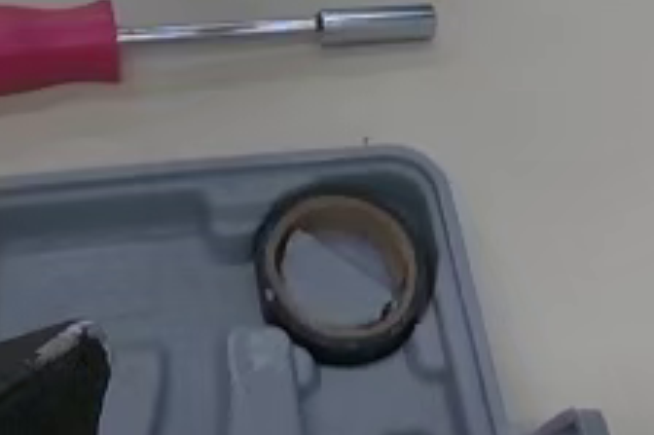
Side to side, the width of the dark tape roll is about 44 millimeters.
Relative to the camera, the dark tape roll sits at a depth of 278 millimeters.
